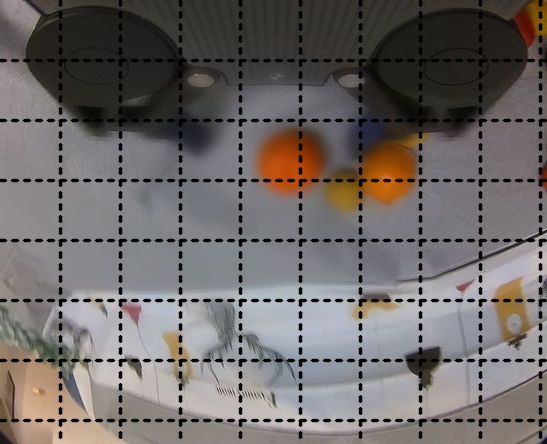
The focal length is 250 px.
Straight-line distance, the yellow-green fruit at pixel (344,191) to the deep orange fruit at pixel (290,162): 4 cm.
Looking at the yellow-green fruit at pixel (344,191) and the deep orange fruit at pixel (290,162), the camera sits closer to the deep orange fruit.
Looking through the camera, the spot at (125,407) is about 44 cm away.
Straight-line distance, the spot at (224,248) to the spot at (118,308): 42 cm.
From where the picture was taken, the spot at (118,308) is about 47 cm away.
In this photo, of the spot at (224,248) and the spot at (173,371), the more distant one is the spot at (173,371).
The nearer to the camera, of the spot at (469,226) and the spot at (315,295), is the spot at (469,226).
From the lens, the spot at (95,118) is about 7 cm away.
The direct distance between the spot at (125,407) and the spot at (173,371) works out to 27 cm.
